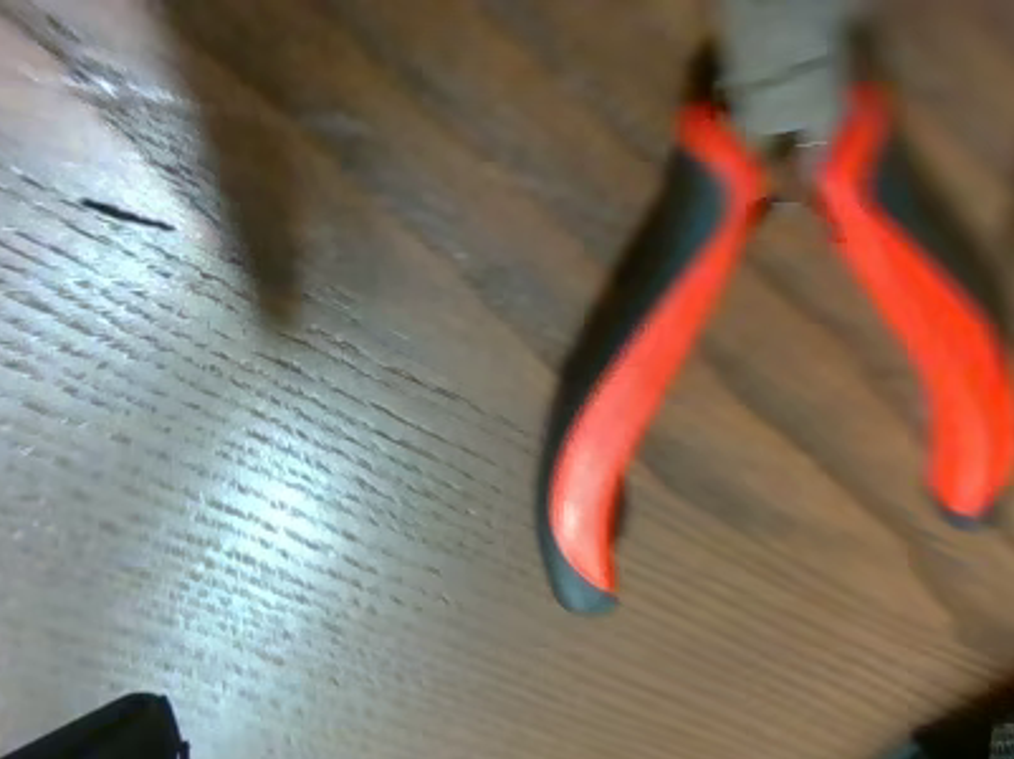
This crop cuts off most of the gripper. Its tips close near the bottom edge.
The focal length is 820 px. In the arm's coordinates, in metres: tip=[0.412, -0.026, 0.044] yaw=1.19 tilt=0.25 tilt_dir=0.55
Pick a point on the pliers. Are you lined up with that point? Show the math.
Pliers: at (805, 110)
Going straight down, the gripper lands at: (529, 515)
Error right in the image ~ 0.036 m
Error up in the image ~ 0.061 m
Image right, in the arm's axes = (cos(yaw), sin(yaw)) = (cos(1.19), sin(1.19)) = (0.372, 0.928)
Image up, in the arm's axes = (-sin(yaw), cos(yaw)) = (-0.928, 0.372)
Move = error right * image right + error up * image up = 0.036 * (0.372, 0.928) + 0.061 * (-0.928, 0.372) = (-0.043, 0.056) m
Target = tip + move = (0.412, -0.026) + (-0.043, 0.056) = (0.369, 0.030) m
Distance to move = sqrt((-0.043)**2 + 0.056**2) = 0.071 m
Lined up (within 0.02 m)? 0.071 >= 0.02, so no
